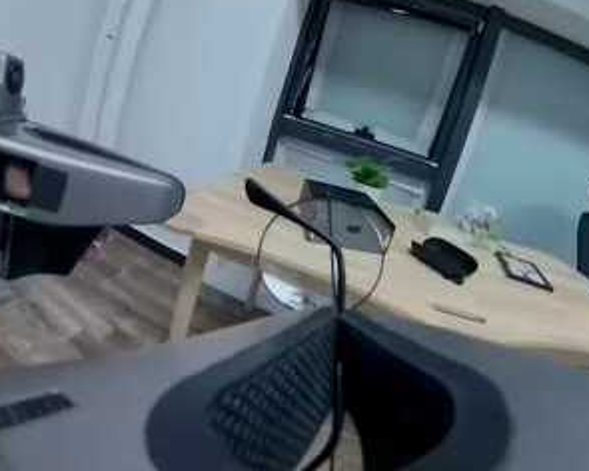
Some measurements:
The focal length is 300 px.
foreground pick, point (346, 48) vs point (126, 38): point (126, 38)
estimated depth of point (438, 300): 1.9 feet
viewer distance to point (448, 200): 4.7 feet
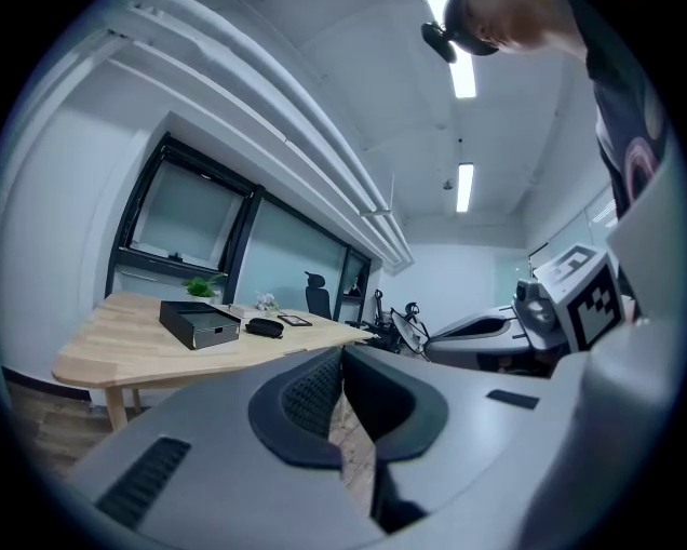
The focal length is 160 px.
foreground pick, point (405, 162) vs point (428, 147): point (428, 147)
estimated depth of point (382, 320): 9.5 feet
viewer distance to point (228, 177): 3.4 feet
